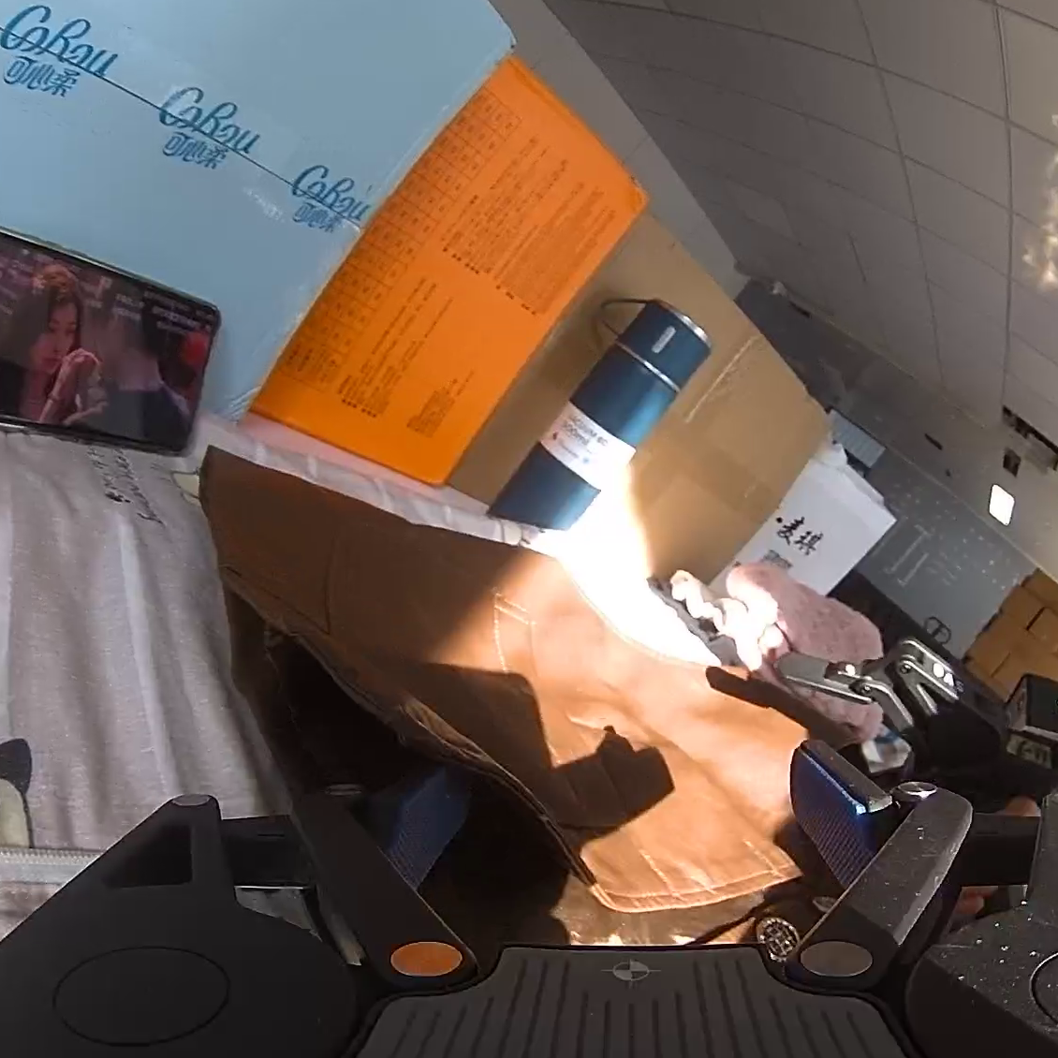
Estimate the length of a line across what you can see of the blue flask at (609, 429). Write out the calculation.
Actual span ≈ 6.3 cm
Opposite edges: (569, 401), (635, 448)
Span in the image = sqrt((635 - 569)^2 + (448 - 401)^2) = 81 px
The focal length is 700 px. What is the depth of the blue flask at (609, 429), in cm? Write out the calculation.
Distance from the camera = focal length * actual span / span in the image = 700 * 6.3 / 81 = 54.4 cm
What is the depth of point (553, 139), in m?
0.413
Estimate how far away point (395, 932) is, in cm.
6.5
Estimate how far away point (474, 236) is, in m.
0.431
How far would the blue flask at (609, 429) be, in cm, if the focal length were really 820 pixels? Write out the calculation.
Distance from the camera = focal length * actual span / span in the image = 820 * 6.3 / 81 = 63.8 cm
